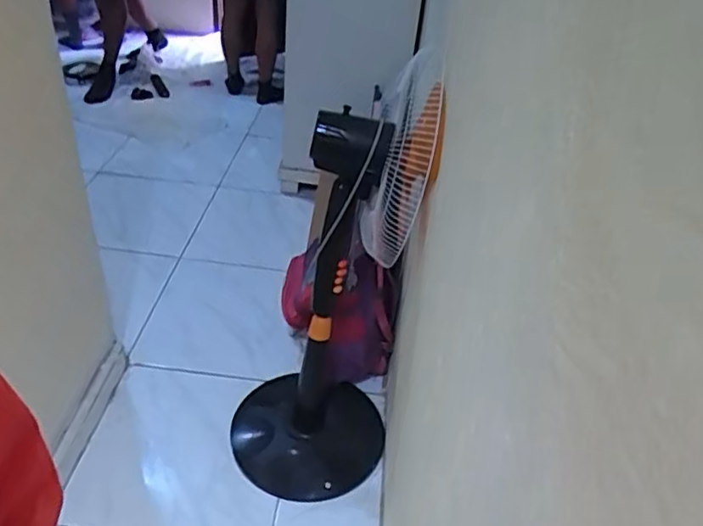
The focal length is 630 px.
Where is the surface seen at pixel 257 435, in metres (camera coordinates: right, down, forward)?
(-0.225, 0.414, 1.502)

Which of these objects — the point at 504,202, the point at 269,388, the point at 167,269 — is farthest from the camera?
the point at 167,269

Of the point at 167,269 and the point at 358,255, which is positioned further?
the point at 167,269

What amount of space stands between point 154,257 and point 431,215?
1.310 meters

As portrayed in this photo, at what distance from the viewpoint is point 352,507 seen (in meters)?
1.451

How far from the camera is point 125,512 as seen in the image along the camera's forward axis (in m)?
1.471

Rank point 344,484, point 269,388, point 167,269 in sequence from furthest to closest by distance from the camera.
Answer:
point 167,269
point 269,388
point 344,484

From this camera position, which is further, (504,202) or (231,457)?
(231,457)

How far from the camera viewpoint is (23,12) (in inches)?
48.89

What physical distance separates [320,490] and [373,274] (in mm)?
530

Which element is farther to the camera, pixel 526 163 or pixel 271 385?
pixel 271 385

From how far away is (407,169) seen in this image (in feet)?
3.696

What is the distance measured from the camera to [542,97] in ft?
1.965

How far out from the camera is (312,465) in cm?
149.8

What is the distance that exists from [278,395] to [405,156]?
81.2 centimetres

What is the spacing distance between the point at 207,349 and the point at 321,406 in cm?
53.2

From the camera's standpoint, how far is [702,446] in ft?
0.625

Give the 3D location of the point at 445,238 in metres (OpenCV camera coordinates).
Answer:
(0.181, -0.047, 1.207)

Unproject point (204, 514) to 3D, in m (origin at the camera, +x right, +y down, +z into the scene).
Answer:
(-0.339, 0.579, 1.442)

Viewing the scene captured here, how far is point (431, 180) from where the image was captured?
43.97 inches

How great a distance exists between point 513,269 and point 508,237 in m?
0.091

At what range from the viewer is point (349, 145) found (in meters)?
1.133

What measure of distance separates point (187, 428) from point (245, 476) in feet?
0.757
